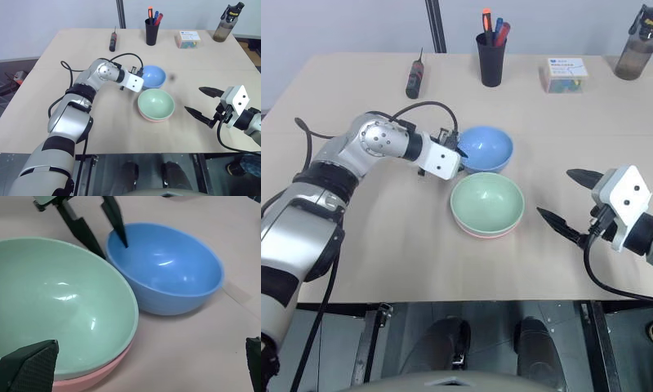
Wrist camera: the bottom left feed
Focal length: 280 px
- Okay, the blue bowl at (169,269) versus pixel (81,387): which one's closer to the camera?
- I'd say pixel (81,387).
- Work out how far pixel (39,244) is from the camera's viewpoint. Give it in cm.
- 25.3 centimeters, roughly.
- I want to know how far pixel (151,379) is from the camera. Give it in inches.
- Roughly 9.9 inches from the viewpoint.
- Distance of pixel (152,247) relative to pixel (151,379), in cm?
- The distance is about 17.5 centimeters.
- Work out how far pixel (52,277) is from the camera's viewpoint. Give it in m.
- It's about 0.271 meters away.
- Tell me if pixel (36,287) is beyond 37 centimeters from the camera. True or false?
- false
